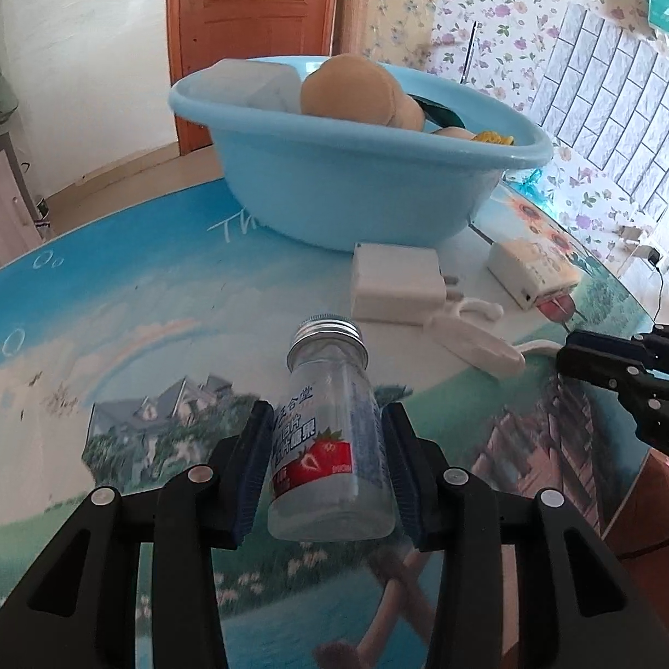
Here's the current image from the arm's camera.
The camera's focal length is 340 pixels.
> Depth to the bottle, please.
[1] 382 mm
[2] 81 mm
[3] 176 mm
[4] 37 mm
[2]
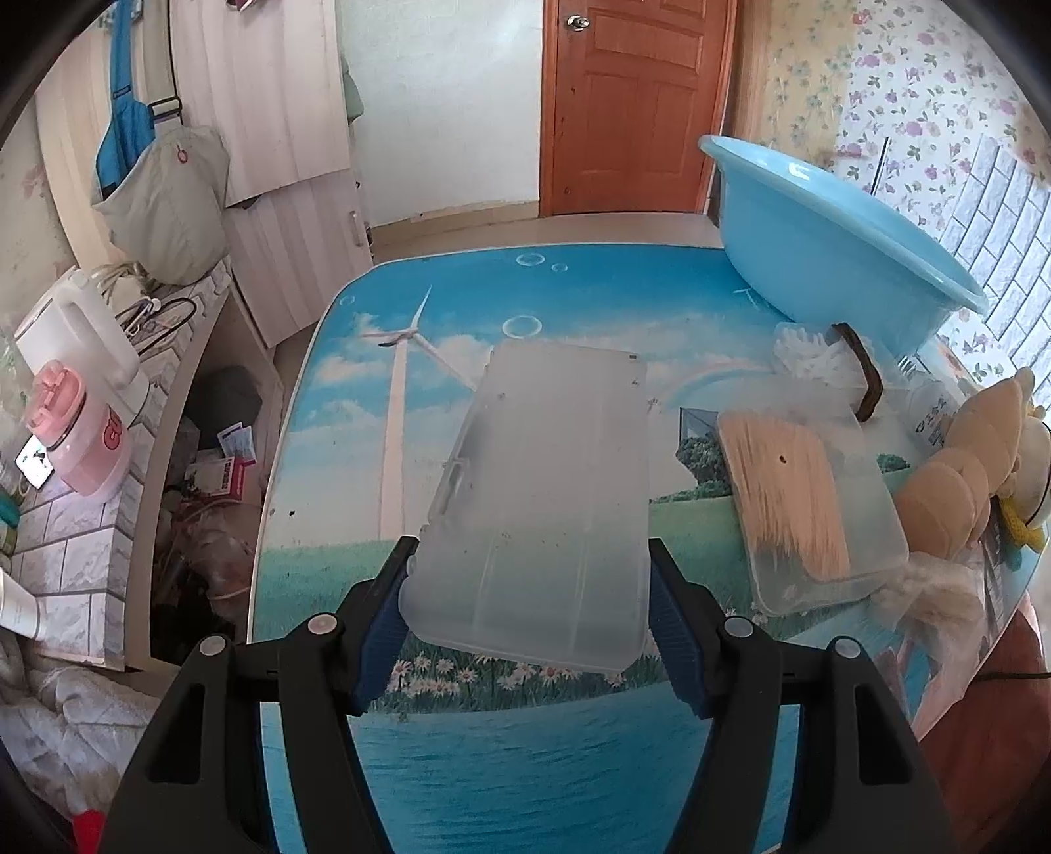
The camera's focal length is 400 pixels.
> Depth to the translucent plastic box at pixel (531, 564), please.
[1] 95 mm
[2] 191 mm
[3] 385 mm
[1]
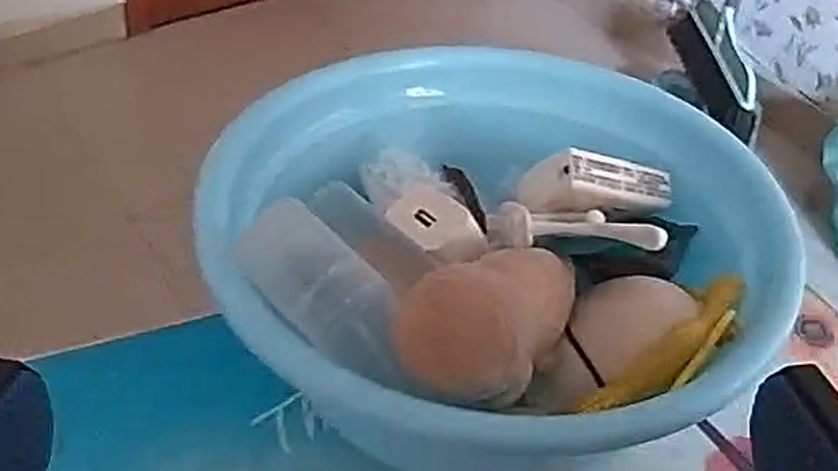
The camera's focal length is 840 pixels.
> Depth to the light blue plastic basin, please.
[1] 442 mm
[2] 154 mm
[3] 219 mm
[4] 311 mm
[1]
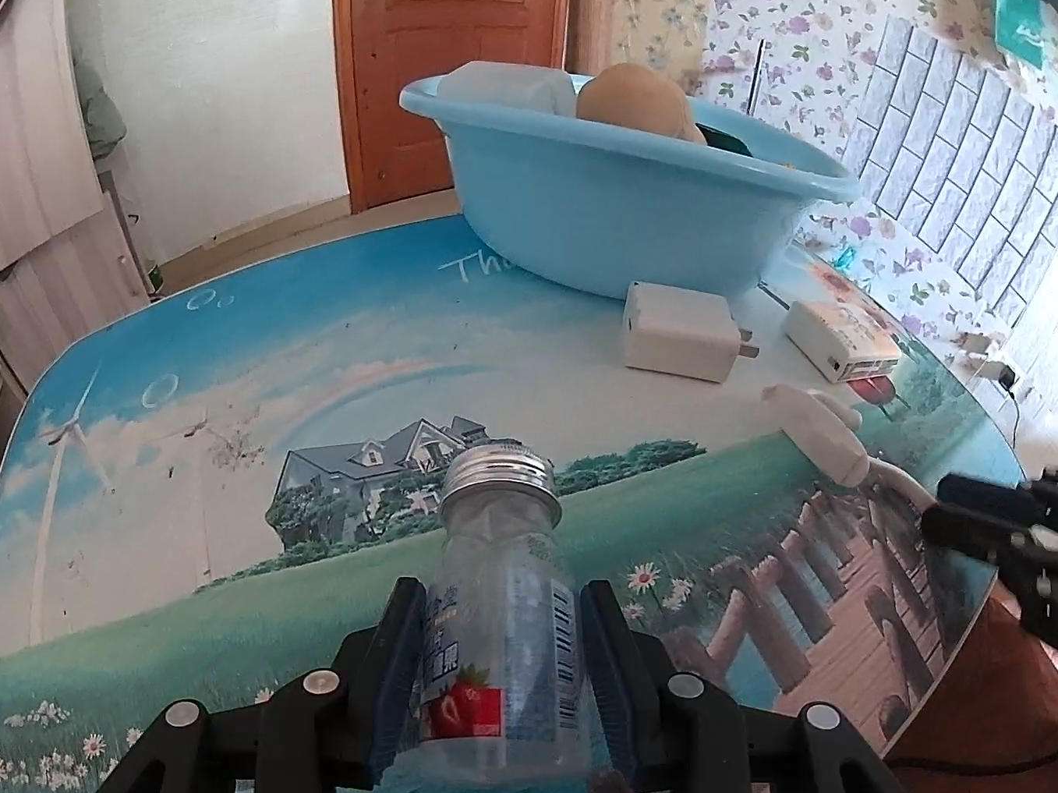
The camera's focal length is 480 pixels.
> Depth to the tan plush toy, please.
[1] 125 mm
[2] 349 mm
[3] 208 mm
[1]
